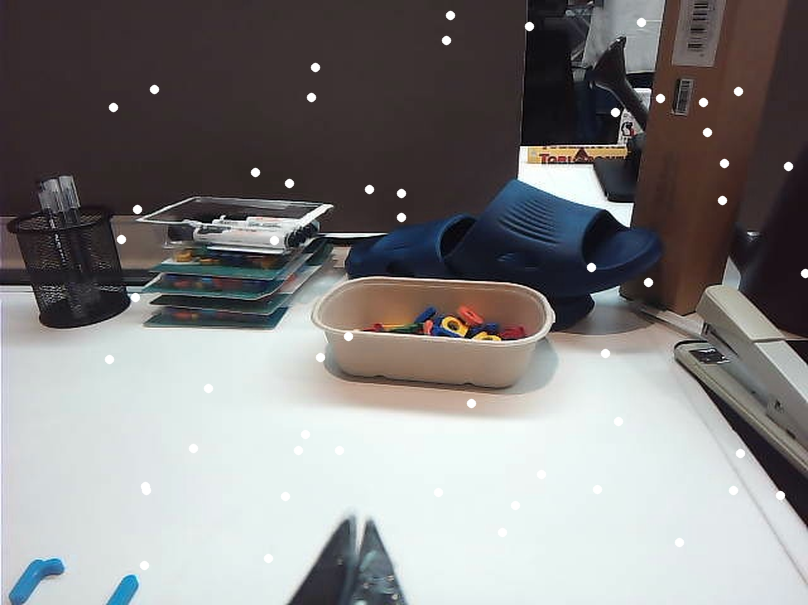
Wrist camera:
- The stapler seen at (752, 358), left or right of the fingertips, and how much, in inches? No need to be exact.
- right: 9in
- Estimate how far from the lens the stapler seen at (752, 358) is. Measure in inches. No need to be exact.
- 16in
